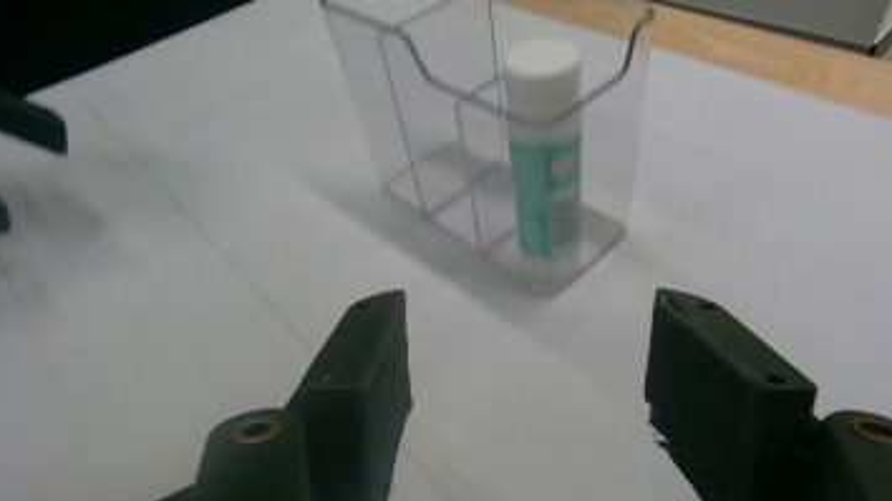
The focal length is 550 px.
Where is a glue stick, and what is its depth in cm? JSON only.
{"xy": [543, 61], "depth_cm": 20.6}
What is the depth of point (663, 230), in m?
0.258
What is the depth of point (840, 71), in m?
0.364
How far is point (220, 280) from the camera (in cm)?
27.3
